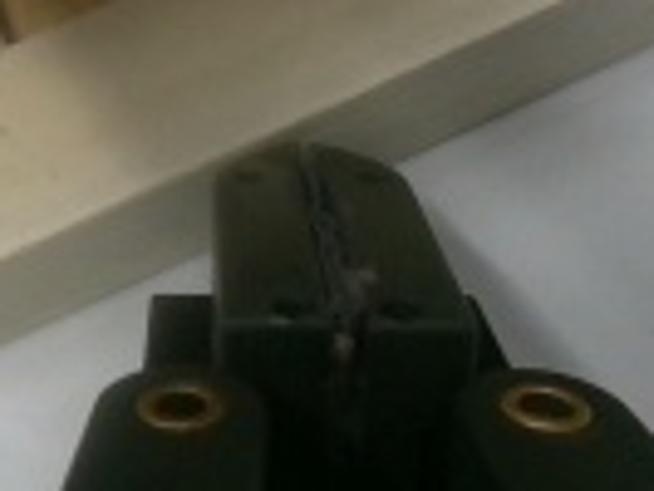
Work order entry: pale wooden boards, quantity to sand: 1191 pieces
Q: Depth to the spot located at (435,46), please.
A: Approximately 4.8 in
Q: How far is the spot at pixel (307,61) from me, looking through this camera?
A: Approximately 4.7 in
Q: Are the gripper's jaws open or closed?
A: Closed
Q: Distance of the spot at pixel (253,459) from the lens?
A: Approximately 2.6 in
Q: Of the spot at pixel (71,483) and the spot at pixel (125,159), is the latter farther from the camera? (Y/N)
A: Y
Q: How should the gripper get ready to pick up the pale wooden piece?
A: Open the jaws and align them across its narrow side
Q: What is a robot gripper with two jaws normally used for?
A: Grasping and holding objects
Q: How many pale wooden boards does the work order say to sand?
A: The work order says to sand 1191 pieces.
